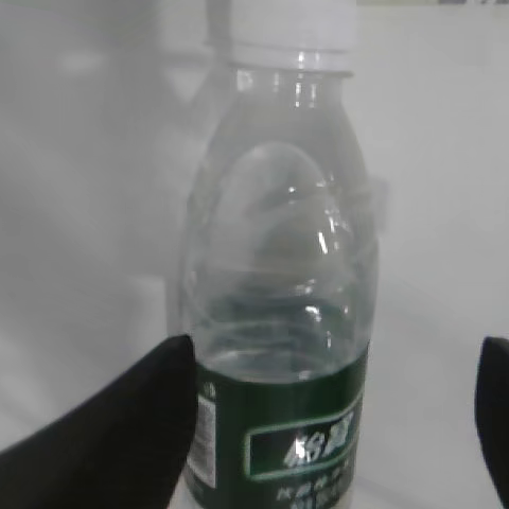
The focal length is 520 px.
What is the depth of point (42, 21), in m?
0.160
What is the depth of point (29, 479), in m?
0.066
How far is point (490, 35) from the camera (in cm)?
15.4
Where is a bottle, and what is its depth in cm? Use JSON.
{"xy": [281, 246], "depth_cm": 18.4}
